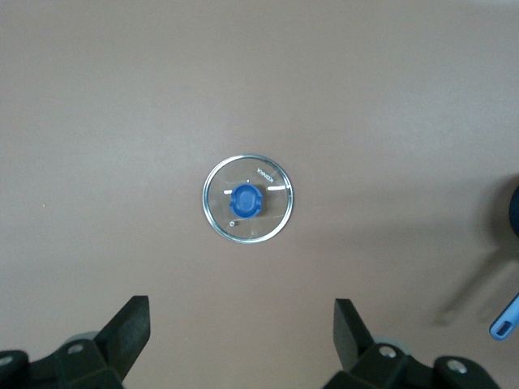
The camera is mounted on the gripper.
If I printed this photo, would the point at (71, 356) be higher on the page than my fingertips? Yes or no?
No.

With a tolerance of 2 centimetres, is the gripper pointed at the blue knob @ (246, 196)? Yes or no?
no

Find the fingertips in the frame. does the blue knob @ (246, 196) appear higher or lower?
The blue knob @ (246, 196) is higher in the frame.

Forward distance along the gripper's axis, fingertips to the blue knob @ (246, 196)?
The blue knob @ (246, 196): 39.6 centimetres.

